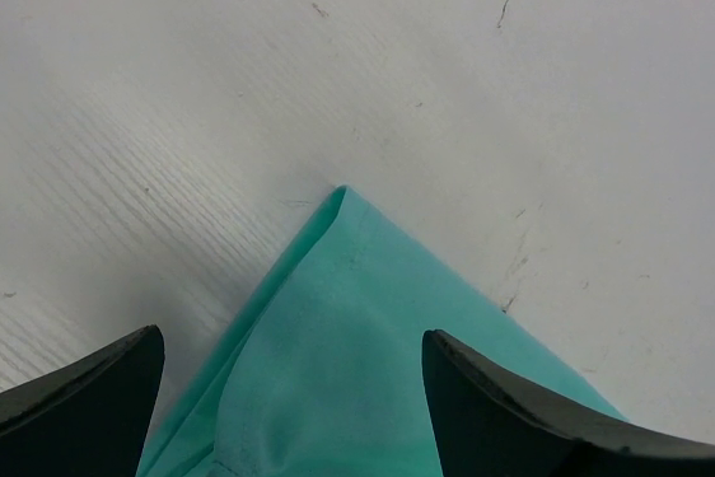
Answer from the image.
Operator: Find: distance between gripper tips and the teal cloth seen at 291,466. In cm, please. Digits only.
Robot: 7.1
